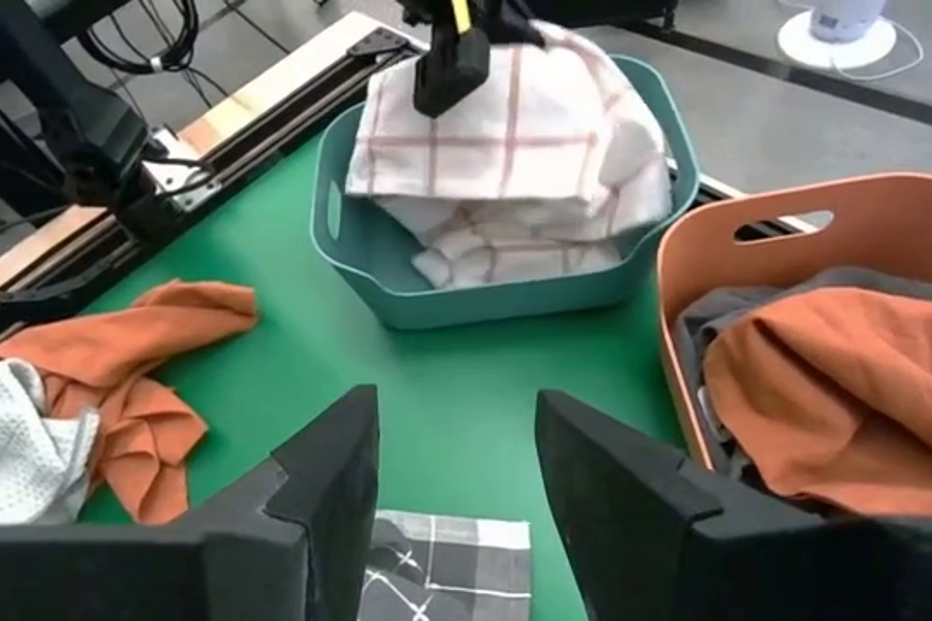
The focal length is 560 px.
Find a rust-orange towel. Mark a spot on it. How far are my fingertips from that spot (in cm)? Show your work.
Where the fingertips would meet: pixel (459, 408), depth ~ 10.9 cm
Rust-orange towel: pixel (831, 364), depth ~ 28.0 cm
Ahead = object depth - fingertip depth = 28.0 - 10.9 = 17.1 cm
Right of the fingertips ~ 20.5 cm
Down from the fingertips ~ 0.7 cm
Distance = sqrt(ahead**2 + right**2 + down**2) = sqrt(17.1**2 + 20.5**2 + 0.7**2) = 26.7 cm
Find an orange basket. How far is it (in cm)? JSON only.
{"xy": [884, 235], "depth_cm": 36.1}
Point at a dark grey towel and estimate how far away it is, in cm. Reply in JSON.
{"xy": [446, 575], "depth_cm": 38.2}
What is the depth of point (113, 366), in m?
0.478
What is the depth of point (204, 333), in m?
0.519
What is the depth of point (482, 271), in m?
0.459
